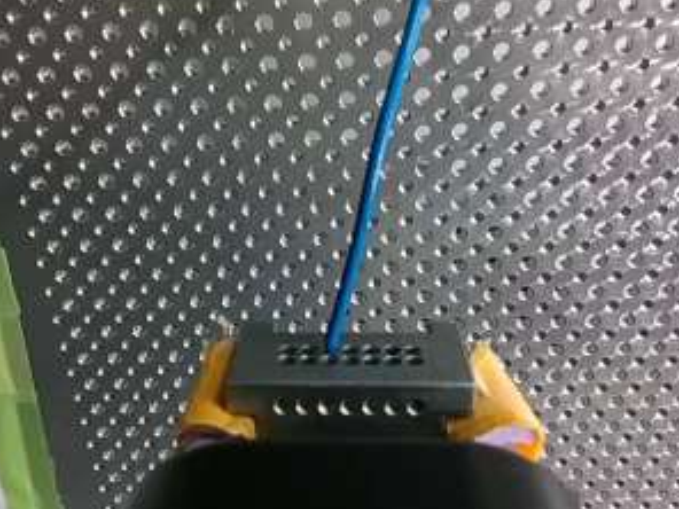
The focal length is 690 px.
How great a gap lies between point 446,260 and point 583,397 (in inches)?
5.35

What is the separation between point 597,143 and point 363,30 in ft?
0.46

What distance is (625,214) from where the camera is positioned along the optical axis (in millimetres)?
388

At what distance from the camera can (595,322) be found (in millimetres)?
419

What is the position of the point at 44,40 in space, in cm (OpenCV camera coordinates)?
(-15.5, -11.3, 36.8)

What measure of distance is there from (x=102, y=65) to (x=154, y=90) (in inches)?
1.16

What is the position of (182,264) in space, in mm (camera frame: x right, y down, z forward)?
(-95, 6, 416)

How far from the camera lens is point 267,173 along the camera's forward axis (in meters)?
0.39

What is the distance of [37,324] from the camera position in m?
0.44

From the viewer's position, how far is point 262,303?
426mm

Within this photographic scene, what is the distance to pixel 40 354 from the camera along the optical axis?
44.9cm

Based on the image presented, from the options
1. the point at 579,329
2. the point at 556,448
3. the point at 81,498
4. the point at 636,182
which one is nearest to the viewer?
the point at 636,182

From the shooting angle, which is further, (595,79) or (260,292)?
(260,292)

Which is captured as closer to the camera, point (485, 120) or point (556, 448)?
point (485, 120)

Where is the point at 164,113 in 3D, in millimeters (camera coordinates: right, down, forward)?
(-96, -77, 379)

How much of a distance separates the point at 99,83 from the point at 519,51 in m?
0.22

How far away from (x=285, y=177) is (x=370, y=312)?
0.10m

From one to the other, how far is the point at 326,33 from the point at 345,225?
10.6 centimetres

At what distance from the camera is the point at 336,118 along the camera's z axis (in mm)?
374

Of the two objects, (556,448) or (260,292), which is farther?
(556,448)

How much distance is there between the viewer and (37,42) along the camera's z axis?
0.37 metres

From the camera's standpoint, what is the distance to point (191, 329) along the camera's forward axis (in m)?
0.43

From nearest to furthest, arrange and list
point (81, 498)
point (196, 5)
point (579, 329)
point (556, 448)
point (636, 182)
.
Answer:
point (196, 5), point (636, 182), point (579, 329), point (556, 448), point (81, 498)
